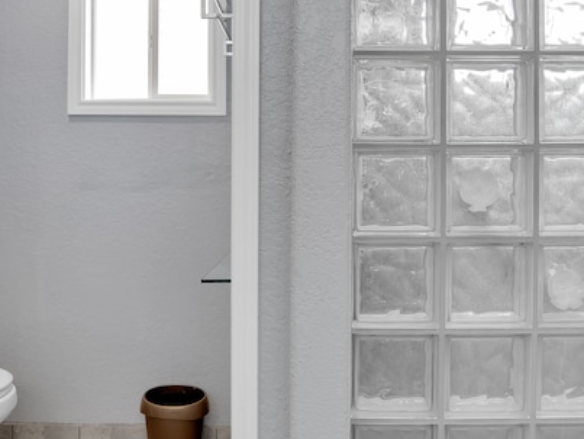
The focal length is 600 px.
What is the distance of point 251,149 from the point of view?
118 centimetres

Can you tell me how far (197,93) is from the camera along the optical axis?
2614 millimetres

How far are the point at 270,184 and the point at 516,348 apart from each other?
0.58 m

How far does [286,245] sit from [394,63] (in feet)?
1.38

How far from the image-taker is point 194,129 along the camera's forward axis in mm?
2519

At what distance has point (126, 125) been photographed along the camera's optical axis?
2.53 m

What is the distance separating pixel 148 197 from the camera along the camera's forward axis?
2544 millimetres

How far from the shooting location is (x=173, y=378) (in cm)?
261

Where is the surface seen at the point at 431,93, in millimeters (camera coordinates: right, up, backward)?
(273, 248, -1164)

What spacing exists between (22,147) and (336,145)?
1895mm

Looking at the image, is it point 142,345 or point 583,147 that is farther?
point 142,345

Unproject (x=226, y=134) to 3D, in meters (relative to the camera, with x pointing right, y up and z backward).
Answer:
(-0.27, 0.36, -2.51)

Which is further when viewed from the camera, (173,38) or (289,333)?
(173,38)

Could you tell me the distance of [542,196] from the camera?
116 cm

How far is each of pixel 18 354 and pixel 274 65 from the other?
2059 millimetres

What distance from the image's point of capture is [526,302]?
1.18 metres

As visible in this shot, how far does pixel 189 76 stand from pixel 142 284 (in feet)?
3.03

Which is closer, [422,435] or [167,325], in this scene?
[422,435]

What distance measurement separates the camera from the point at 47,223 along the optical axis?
2.59 meters

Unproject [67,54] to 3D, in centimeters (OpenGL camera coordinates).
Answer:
(-94, 69, -251)

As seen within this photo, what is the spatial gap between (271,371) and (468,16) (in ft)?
2.64
